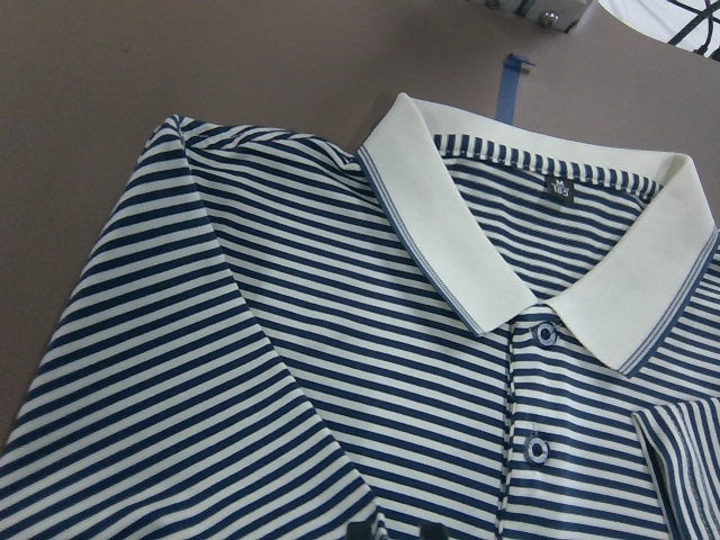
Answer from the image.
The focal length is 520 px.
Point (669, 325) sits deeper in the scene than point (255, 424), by 1.9 inches.
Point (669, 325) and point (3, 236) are 11.3 inches apart.
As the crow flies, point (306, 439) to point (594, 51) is 10.9 inches.
